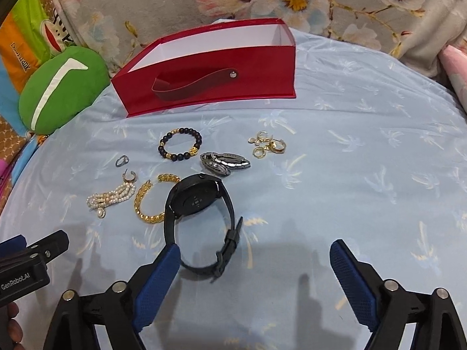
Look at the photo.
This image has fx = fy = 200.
Measured along its longest side, the metal watch seen at (225, 162) is about five centimetres.
From where the picture was taken, the metal watch seen at (225, 162) is about twenty-one centimetres away.
The range from the camera to the open red box is twenty-seven centimetres.
Relative to the camera, the black watch seen at (202, 218) sits at a depth of eighteen centimetres.
